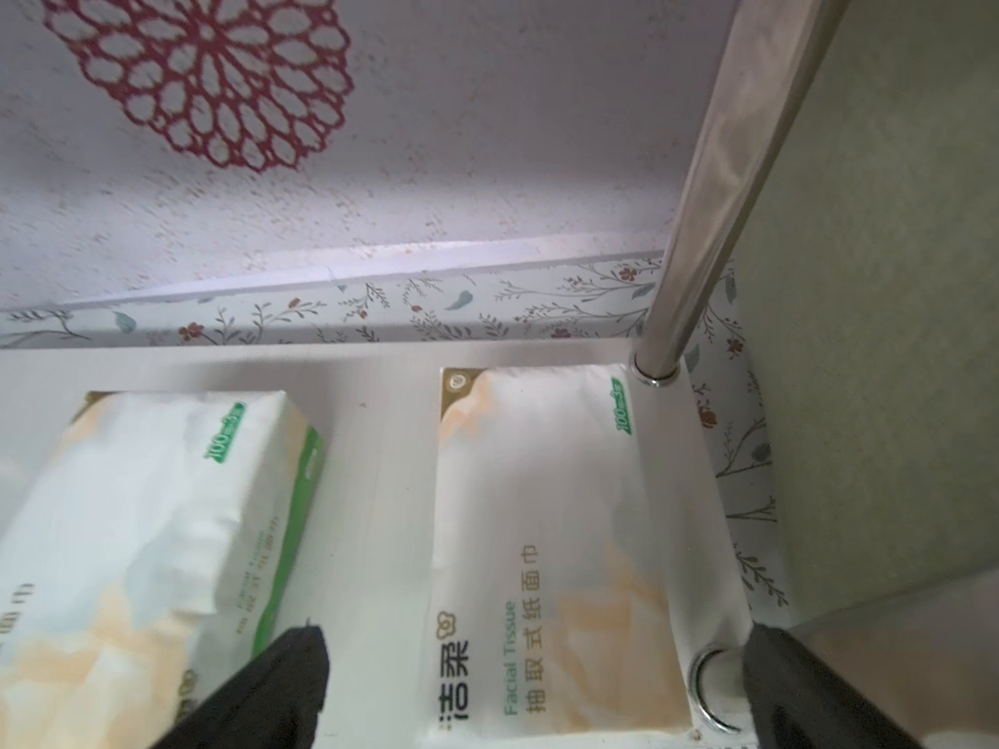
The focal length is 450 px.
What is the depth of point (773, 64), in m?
0.140
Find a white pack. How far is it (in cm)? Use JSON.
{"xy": [550, 645], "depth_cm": 14.8}
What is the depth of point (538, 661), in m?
0.146
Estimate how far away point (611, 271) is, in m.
0.420
